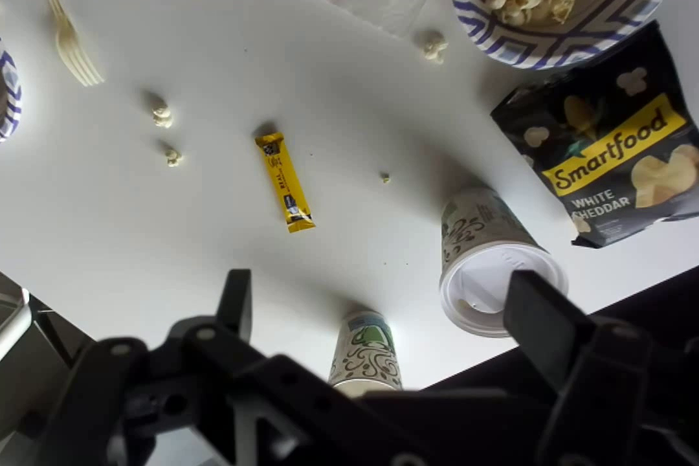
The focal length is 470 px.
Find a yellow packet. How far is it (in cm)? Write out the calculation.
Pixel: (272, 143)
Edges: (267, 135), (302, 229)
Size in pixels = √((302 - 267)² + (229 - 135)²) = 100 px
Real size ≈ 10.3 cm
Depth = focal length × real size / size in pixels = 470 × 10.3 / 100 = 48.4 cm
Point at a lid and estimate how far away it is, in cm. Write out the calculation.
Pixel: (476, 277)
Edges: (451, 320), (545, 251)
Size in pixels = √((545 - 451)² + (320 - 251)²) = 117 px
Real size ≈ 8.8 cm
Depth = focal length × real size / size in pixels = 470 × 8.8 / 117 = 35.4 cm
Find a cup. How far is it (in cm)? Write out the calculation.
Pixel: (490, 246)
Edges: (442, 303), (526, 230)
Size in pixels = √((526 - 442)² + (303 - 230)²) = 111 px
Real size ≈ 8.6 cm
Depth = focal length × real size / size in pixels = 470 × 8.6 / 111 = 36.4 cm
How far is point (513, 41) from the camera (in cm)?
35.5
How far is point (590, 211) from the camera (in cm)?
39.9
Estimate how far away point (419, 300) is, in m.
0.532
